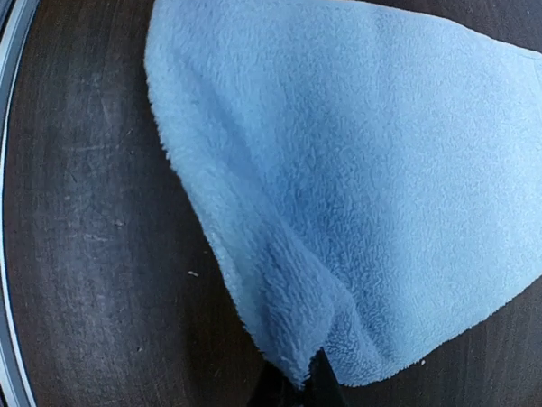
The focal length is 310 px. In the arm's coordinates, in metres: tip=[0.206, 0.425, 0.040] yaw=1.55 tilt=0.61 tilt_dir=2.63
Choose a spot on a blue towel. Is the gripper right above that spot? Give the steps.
Blue towel: pixel (373, 158)
Where the gripper would land: (279, 330)
Gap right in the image: about 0.042 m
Gap up in the image: about 0.071 m
Image right, in the arm's axes = (cos(yaw), sin(yaw)) = (cos(1.55), sin(1.55)) = (0.021, 1.000)
Image up, in the arm's axes = (-sin(yaw), cos(yaw)) = (-1.000, 0.021)
Move = gap right * image right + gap up * image up = 0.042 * (0.021, 1.000) + 0.071 * (-1.000, 0.021) = (-0.070, 0.043) m
New position = tip + move = (0.206, 0.425) + (-0.070, 0.043) = (0.136, 0.468) m
Distance to move = sqrt((-0.070)^2 + 0.043^2) = 0.082 m
Lined up (within 0.02 m)? 0.082 >= 0.02, so no
